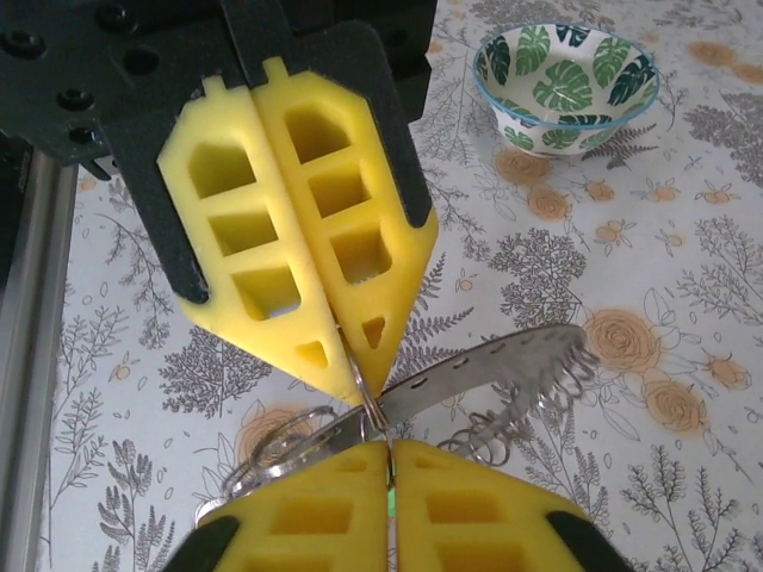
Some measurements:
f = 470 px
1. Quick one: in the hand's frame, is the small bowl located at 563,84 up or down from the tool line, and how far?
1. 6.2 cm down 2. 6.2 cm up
2
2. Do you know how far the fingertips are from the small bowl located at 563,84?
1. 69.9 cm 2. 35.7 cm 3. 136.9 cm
2
